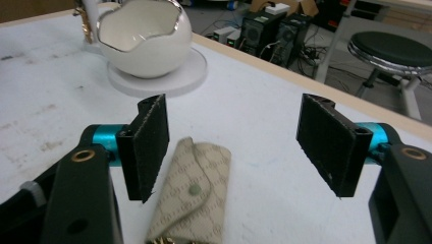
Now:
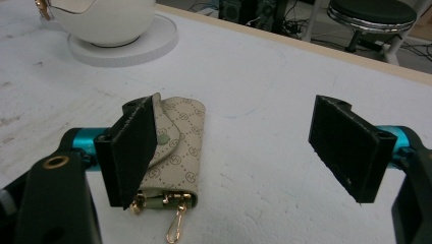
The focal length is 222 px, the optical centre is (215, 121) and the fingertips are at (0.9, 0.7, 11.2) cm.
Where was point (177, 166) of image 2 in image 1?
[206, 217]
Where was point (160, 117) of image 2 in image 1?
[192, 165]
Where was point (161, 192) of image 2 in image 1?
[190, 241]
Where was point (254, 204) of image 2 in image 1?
out of view
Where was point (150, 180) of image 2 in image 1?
[181, 230]
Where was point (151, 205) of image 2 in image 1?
out of view
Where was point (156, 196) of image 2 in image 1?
out of view
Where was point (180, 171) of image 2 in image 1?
[209, 223]
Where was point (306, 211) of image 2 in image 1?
out of view
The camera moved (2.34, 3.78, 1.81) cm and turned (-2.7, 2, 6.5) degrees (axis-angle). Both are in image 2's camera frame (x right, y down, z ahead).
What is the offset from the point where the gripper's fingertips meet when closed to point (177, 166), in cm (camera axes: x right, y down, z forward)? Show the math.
Same point in image 1: (206, 217)
Lens distortion: small
Without the rotation = (206, 217) rotated by (2.7, -2, -6.5) degrees = (209, 206)
Parallax in y = 206 - 166 = 40 px
Pixels from centre = 206 - 121 = 85 px
Depth = (focal length * move down - pixels from centre * move ahead) / parallax = (222 * 3.78 - 85 * 1.81) / 40 = (839.16 - 153.85) / 40 = 685.31 / 40 = 17.1 cm
Right of the camera = (x - centre x) * depth / focal length = (177 - 215) * 17.1 / 222 = -2.9 cm
Down from the camera = (y - centre y) * depth / focal length = (166 - 121) * 17.1 / 222 = 3.5 cm
Offset = (right, down, depth) - fingertips = (-2.9, 3.5, 17.1) - (0.9, 0.7, 11.2) = (-3.8, 2.8, 5.9) cm
Would closing now pinch that exact spot? no
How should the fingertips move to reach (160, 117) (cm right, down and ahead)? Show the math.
Same point in image 1: (192, 165)
Lens distortion: small
Without the rotation = (192, 165) rotated by (2.7, -2, -6.5) degrees = (189, 157)
Parallax in y = 157 - 117 = 40 px
Pixels from centre = 157 - 121 = 36 px
Depth = (focal length * move down - pixels from centre * move ahead) / parallax = (222 * 3.78 - 36 * 1.81) / 40 = (839.16 - 65.16) / 40 = 774 / 40 = 19.4 cm
Right of the camera = (x - centre x) * depth / focal length = (160 - 215) * 19.4 / 222 = -4.8 cm
Down from the camera = (y - centre y) * depth / focal length = (117 - 121) * 19.4 / 222 = -0.3 cm
Offset = (right, down, depth) - fingertips = (-4.8, -0.3, 19.4) - (0.9, 0.7, 11.2) = (-5.7, -1.0, 8.2) cm
Would closing now pinch that exact spot? no
